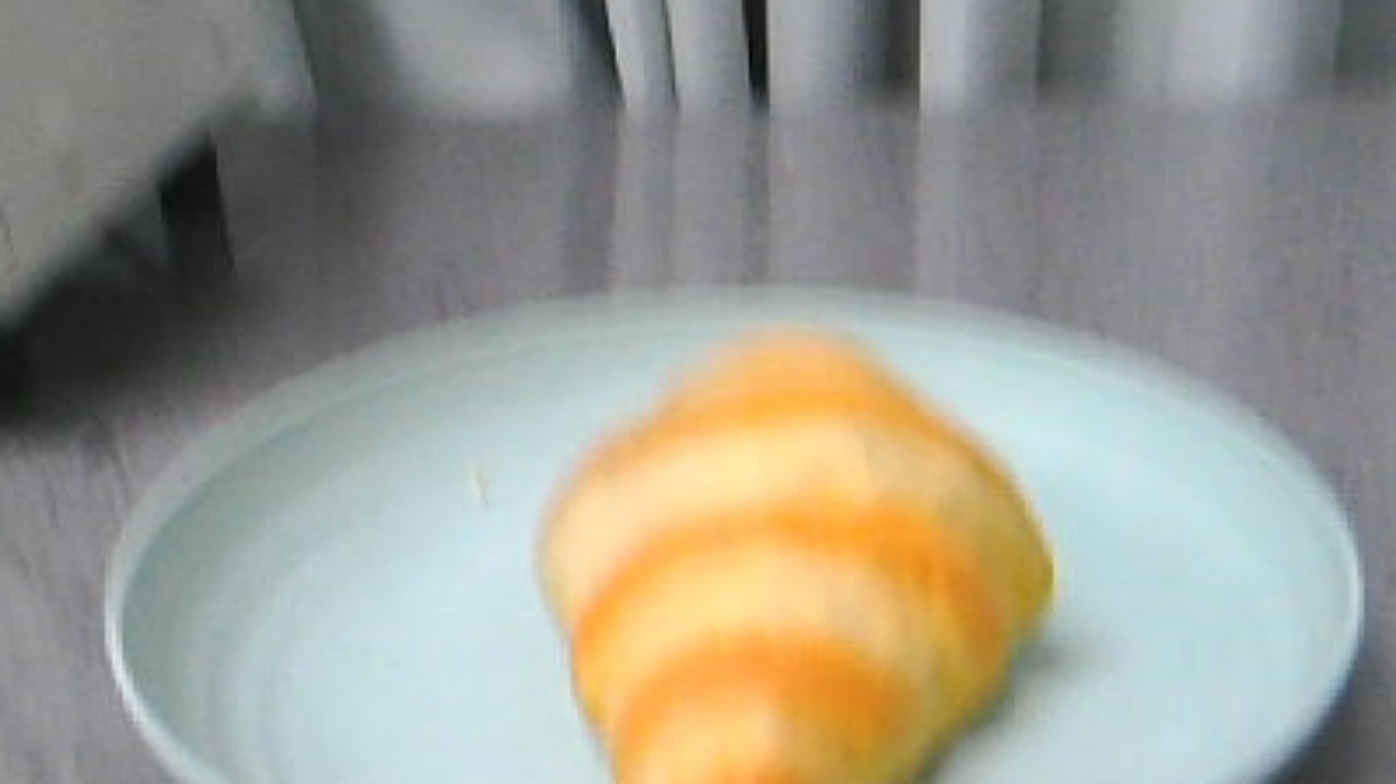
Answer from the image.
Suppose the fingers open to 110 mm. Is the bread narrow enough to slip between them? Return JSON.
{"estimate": true}
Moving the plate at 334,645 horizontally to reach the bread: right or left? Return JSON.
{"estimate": "right"}
